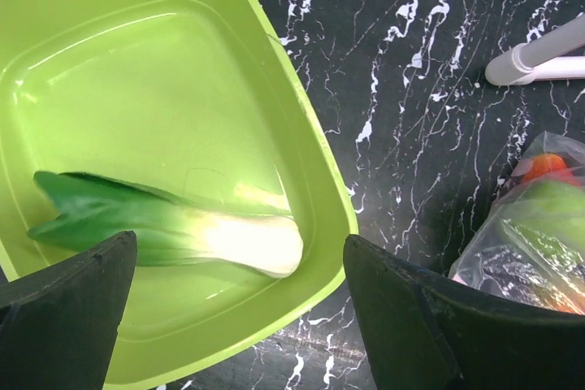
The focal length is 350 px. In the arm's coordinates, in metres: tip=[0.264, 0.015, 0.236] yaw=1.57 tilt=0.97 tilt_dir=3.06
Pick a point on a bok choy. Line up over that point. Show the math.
Bok choy: pixel (188, 235)
Where the gripper would land: (218, 235)
Gap right in the image ≈ -0.027 m
Gap up in the image ≈ 0.000 m
Image right, in the arm's axes = (cos(yaw), sin(yaw)) = (cos(1.57), sin(1.57)) = (0.001, 1.000)
Image up, in the arm's axes = (-sin(yaw), cos(yaw)) = (-1.000, 0.001)
Move = gap right · image right + gap up · image up = -0.027 · (0.001, 1.000) + 0.000 · (-1.000, 0.001) = (0.000, -0.027) m
New position = tip + move = (0.264, 0.015) + (0.000, -0.027) = (0.264, -0.012) m
Distance to move = √(0.000² + (-0.027)²) = 0.027 m
Lined up already (within 0.02 m)? 0.027 ≥ 0.02, so no
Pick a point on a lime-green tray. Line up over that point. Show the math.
Lime-green tray: pixel (143, 93)
Where the gripper would land: (218, 235)
Gap right in the image ≈ -0.078 m
Gap up in the image ≈ 0.148 m
Image right, in the arm's axes = (cos(yaw), sin(yaw)) = (cos(1.57), sin(1.57)) = (0.001, 1.000)
Image up, in the arm's axes = (-sin(yaw), cos(yaw)) = (-1.000, 0.001)
Move = gap right · image right + gap up · image up = -0.078 · (0.001, 1.000) + 0.148 · (-1.000, 0.001) = (-0.148, -0.078) m
New position = tip + move = (0.264, 0.015) + (-0.148, -0.078) = (0.116, -0.063) m
Distance to move = √((-0.148)² + (-0.078)²) = 0.167 m
Lined up already (within 0.02 m)? 0.167 ≥ 0.02, so no
